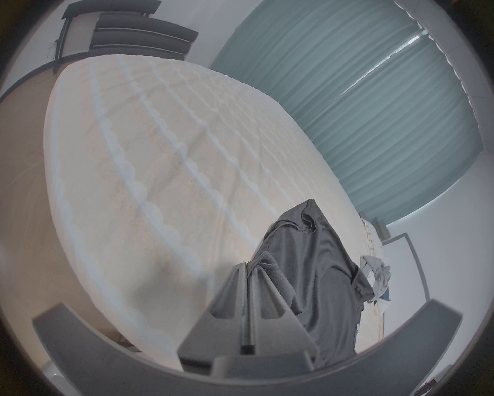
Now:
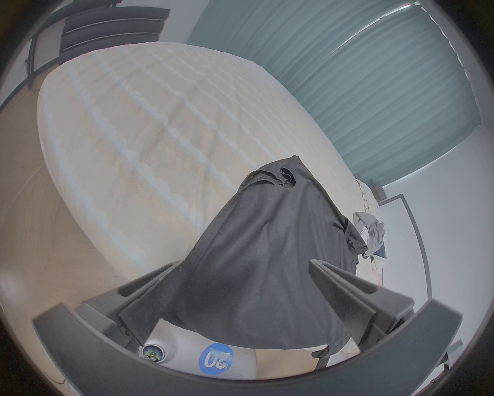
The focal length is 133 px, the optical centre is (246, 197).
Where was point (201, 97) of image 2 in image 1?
[224, 129]
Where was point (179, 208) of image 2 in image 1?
[191, 266]
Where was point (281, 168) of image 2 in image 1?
[302, 214]
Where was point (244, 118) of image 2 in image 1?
[264, 156]
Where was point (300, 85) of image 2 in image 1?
[313, 122]
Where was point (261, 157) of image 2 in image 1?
[281, 202]
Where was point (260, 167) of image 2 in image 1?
[282, 214]
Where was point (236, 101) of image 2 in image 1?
[257, 137]
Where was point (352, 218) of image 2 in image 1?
[359, 262]
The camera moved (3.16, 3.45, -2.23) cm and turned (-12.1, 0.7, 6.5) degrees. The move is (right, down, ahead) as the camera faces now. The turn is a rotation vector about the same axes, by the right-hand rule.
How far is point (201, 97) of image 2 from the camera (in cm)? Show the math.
In image 1: (224, 129)
Lens distortion: too large to triangulate
Depth ~ 24.5 cm
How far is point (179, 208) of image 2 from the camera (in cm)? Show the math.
In image 1: (191, 266)
Lens distortion: too large to triangulate
Depth ~ 15.0 cm
